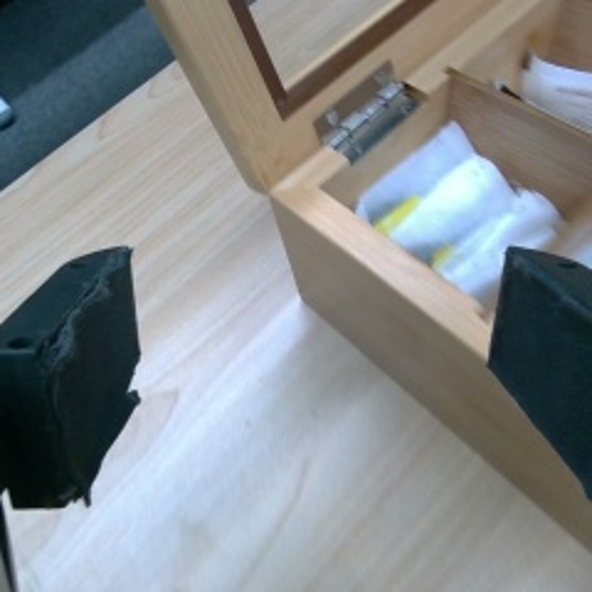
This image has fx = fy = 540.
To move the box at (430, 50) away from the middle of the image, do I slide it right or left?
Right
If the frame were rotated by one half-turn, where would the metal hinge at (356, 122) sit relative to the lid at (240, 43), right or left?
Left
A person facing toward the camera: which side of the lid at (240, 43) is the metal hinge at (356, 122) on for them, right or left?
Left
